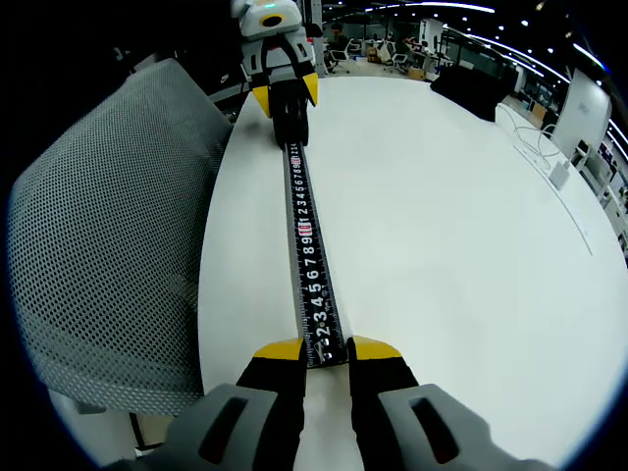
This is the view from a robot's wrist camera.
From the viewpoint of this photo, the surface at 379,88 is 16.5 inches away.
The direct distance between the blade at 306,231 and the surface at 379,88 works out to 19.2 inches.
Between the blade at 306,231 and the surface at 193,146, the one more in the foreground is the blade at 306,231.
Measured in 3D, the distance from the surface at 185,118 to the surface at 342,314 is 13.3 inches.
